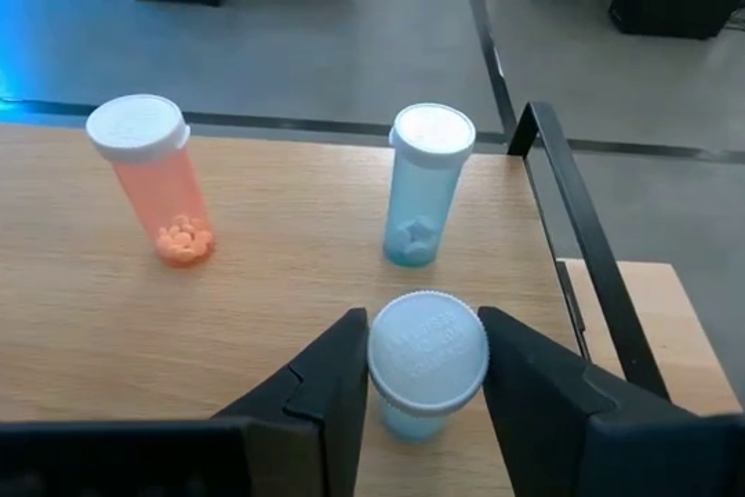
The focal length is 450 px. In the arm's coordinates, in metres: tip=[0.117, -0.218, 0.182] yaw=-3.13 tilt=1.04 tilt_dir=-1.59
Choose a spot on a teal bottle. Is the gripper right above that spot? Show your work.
Teal bottle: pixel (422, 372)
Going straight down, the gripper lands at: (430, 325)
Offset right in the image ~ -0.003 m
Offset up in the image ~ -0.015 m
Image right, in the arm's axes = (cos(yaw), sin(yaw)) = (cos(-3.13), sin(-3.13)) = (-1.000, -0.012)
Image up, in the arm's axes = (-sin(yaw), cos(yaw)) = (0.012, -1.000)
Move = offset right * image right + offset up * image up = -0.003 * (-1.000, -0.012) + (-0.015) * (0.012, -1.000) = (0.003, 0.015) m
New position = tip + move = (0.117, -0.218) + (0.003, 0.015) = (0.120, -0.203) m
Distance to move = sqrt(0.003**2 + 0.015**2) = 0.015 m
Lined up (within 0.02 m)? 0.015 < 0.02, so yes
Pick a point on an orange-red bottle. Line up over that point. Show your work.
Orange-red bottle: pixel (159, 181)
Going straight down, the gripper lands at: (430, 325)
Offset right in the image ~ -0.082 m
Offset up in the image ~ 0.051 m
Image right, in the arm's axes = (cos(yaw), sin(yaw)) = (cos(-3.13), sin(-3.13)) = (-1.000, -0.012)
Image up, in the arm's axes = (-sin(yaw), cos(yaw)) = (0.012, -1.000)
Move = offset right * image right + offset up * image up = -0.082 * (-1.000, -0.012) + 0.051 * (0.012, -1.000) = (0.083, -0.050) m
New position = tip + move = (0.117, -0.218) + (0.083, -0.050) = (0.200, -0.268) m
Distance to move = sqrt(0.083**2 + (-0.050)**2) = 0.097 m
Lined up before the move (within 0.02 m)? 0.097 >= 0.02, so no
